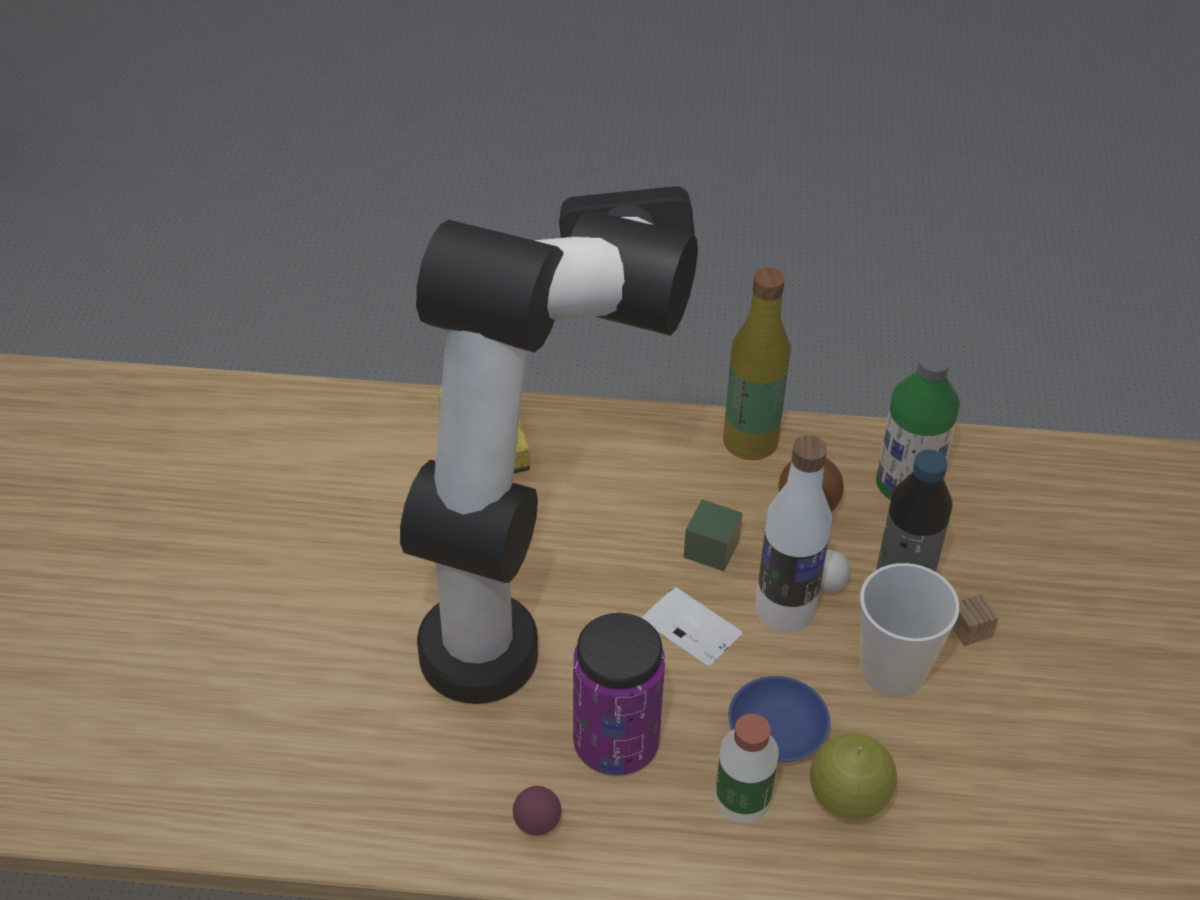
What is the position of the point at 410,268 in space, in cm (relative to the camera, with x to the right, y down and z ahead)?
(-33.2, -31.8, 293.5)

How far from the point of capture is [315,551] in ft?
5.545

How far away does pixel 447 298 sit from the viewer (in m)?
1.315

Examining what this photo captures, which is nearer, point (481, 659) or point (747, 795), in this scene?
point (747, 795)

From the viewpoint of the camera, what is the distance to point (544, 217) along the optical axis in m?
3.036

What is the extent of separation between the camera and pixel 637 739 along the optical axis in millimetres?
1473

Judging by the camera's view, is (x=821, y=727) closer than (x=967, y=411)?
Yes

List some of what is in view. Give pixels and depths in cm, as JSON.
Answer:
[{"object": "ball", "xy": [537, 810], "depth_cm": 144.5}, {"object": "bottle", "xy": [746, 770], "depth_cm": 142.6}]

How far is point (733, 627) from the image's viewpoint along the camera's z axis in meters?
1.631

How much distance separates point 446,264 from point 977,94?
7.397 ft

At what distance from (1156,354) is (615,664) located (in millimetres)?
1704

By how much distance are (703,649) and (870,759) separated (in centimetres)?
22.4

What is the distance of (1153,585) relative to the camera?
167.5 cm

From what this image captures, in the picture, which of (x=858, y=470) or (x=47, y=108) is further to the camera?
(x=47, y=108)

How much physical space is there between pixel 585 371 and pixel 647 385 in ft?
0.350

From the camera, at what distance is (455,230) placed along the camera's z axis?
132.7 centimetres

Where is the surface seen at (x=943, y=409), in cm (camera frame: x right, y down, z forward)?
(33.9, -4.0, 165.2)

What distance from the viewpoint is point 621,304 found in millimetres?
1386
